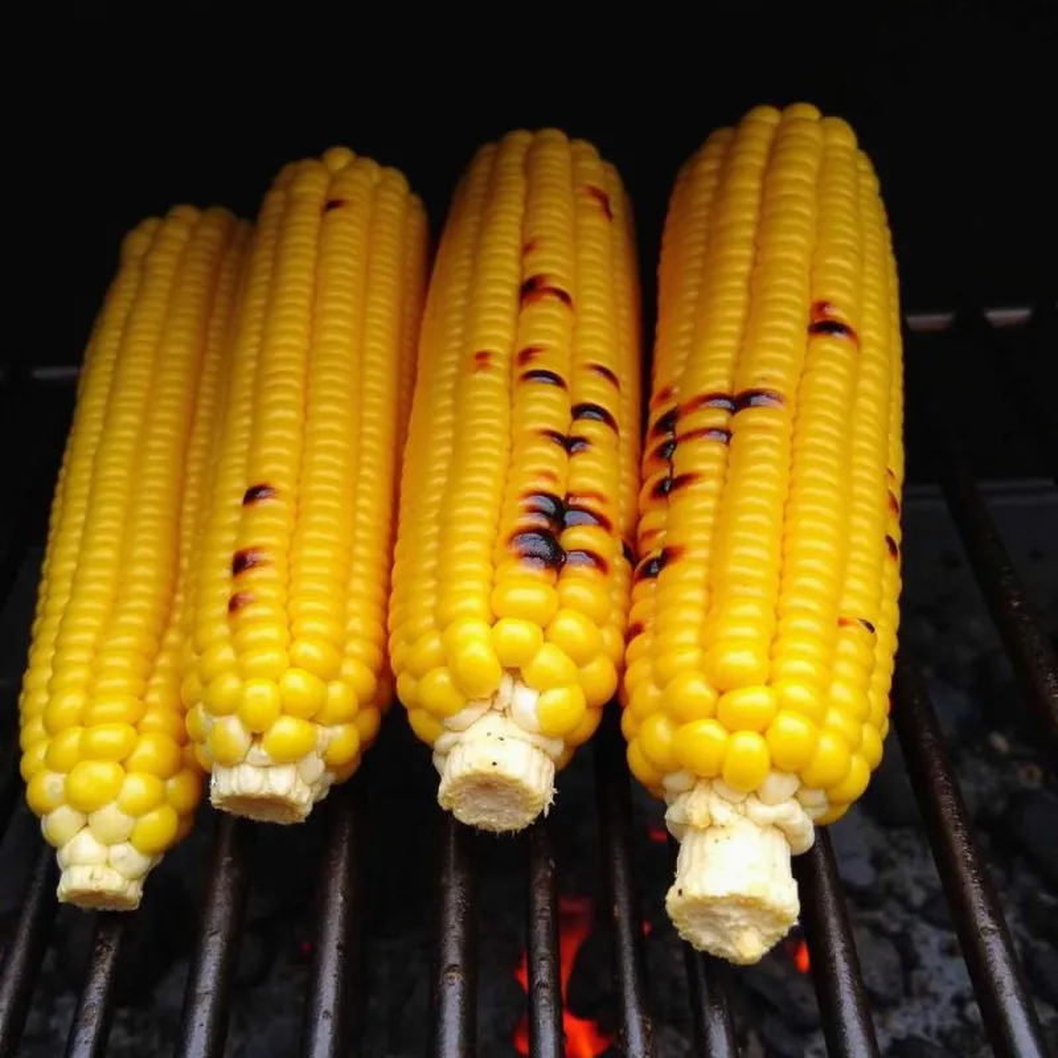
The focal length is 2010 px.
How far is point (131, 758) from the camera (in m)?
0.471
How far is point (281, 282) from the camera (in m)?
0.529
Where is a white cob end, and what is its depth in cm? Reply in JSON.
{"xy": [496, 776], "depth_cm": 44.3}
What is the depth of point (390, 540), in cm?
49.8
